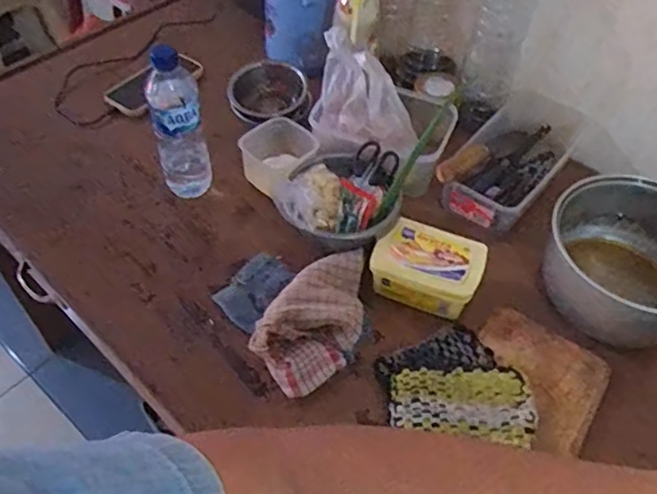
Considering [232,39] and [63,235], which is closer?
[63,235]

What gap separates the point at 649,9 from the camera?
758 millimetres

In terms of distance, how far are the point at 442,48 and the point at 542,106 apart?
7.45 inches

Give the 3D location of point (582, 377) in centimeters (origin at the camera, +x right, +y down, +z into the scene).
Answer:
(29.0, 14.9, 68.5)

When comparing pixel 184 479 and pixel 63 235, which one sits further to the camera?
pixel 63 235

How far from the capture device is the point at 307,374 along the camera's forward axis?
66.3cm

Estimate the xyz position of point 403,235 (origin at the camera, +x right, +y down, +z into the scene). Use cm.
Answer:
(9.6, -1.5, 75.8)

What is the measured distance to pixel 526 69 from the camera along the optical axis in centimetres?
91.5

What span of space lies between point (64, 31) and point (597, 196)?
67.88 inches

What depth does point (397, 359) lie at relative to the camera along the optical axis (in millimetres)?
703

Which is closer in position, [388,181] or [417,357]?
[417,357]

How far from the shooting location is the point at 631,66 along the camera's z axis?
2.651 feet

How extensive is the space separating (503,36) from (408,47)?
166 mm

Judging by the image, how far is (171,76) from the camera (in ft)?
2.51

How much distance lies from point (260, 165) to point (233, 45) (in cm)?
48.5

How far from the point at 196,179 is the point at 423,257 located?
35.3 cm

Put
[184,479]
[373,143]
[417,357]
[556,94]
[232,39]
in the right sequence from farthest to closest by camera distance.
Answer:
[232,39] → [556,94] → [373,143] → [417,357] → [184,479]

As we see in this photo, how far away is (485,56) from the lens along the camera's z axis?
3.011 feet

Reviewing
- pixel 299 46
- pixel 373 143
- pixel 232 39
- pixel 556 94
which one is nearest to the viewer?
pixel 373 143

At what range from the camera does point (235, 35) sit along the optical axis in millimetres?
1221

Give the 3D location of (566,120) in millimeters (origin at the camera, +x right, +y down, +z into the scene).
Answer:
(367, -195, 916)

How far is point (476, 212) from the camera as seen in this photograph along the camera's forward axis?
2.732ft

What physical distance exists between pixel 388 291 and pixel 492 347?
140 mm
